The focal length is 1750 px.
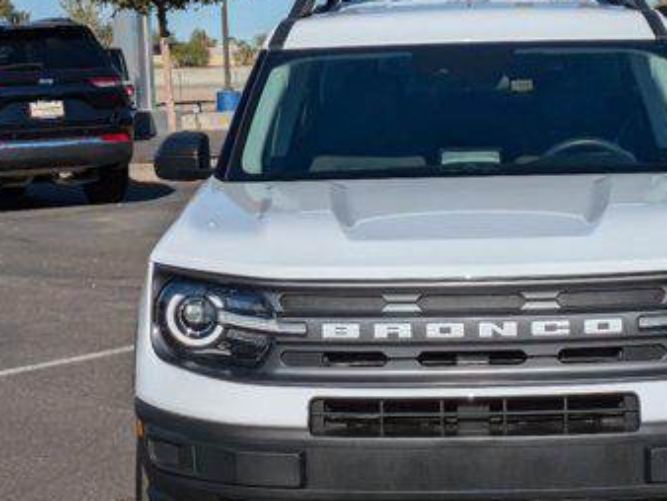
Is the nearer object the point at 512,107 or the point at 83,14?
the point at 512,107

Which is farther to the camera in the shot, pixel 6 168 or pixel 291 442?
pixel 6 168

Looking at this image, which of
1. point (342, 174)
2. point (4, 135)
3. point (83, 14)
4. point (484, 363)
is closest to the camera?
point (484, 363)

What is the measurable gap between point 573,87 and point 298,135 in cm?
91

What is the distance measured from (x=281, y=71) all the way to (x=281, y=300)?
176 cm

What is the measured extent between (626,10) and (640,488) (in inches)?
92.0

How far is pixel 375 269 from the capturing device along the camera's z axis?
415cm

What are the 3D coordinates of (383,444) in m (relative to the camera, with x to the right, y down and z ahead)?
(0.12, 0.45, 4.07)

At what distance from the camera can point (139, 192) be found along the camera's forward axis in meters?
19.8

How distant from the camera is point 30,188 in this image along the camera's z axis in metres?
21.3

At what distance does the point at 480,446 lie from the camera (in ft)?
13.3

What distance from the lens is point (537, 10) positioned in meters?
5.97

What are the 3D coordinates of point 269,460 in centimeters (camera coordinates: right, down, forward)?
(-15, 50, 415)

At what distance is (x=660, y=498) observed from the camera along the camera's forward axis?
407 cm

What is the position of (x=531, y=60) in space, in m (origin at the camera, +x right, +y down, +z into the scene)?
(0.66, -0.63, 5.75)

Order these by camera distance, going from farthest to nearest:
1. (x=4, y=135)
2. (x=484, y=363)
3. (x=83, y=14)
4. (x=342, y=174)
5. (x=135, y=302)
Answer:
(x=83, y=14) → (x=4, y=135) → (x=135, y=302) → (x=342, y=174) → (x=484, y=363)

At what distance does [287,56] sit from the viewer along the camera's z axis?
582 cm

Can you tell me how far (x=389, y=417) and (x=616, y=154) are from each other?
1659 millimetres

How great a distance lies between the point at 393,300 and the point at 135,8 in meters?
26.3

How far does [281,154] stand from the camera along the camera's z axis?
5620 mm

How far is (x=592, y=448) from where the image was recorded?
4031mm

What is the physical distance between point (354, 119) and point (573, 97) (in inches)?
28.2
